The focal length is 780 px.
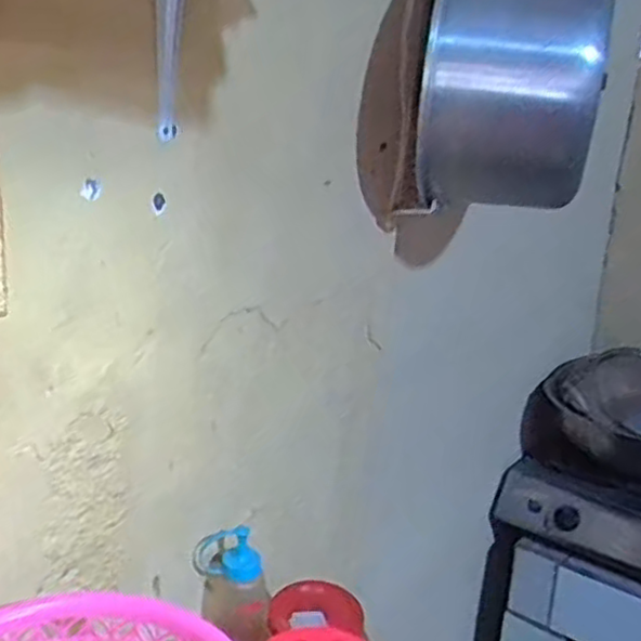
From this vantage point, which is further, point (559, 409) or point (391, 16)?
point (559, 409)

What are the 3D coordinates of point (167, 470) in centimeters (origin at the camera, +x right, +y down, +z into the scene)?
(-15.9, 15.5, 80.8)

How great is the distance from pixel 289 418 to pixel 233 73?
1.393ft

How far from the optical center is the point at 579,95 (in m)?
0.810

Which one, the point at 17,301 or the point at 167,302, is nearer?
the point at 17,301

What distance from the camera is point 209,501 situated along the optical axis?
0.886m

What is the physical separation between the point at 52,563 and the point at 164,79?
44.5 cm

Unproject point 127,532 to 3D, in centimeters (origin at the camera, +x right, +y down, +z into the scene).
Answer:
(-19.3, 21.1, 77.8)

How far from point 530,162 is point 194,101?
43.2cm

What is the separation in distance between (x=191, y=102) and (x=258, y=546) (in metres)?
0.561

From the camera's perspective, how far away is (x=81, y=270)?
655mm

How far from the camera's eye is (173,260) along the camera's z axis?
72.9cm

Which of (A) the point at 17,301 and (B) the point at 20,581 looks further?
(B) the point at 20,581

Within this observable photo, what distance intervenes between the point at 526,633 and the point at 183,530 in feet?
3.596

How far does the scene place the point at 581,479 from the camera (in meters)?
1.659

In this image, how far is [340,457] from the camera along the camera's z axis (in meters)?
1.098

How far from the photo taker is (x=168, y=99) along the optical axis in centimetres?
68.0

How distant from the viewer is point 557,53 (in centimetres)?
83.1

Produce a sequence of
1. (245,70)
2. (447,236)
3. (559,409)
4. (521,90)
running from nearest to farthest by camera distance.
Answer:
(245,70)
(521,90)
(447,236)
(559,409)

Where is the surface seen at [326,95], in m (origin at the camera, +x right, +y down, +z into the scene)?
(0.007, -0.258, 0.890)

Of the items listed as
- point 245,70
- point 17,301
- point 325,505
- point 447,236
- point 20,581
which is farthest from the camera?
point 447,236

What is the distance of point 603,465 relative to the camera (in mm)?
1639

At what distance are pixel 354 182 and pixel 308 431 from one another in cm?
32.2
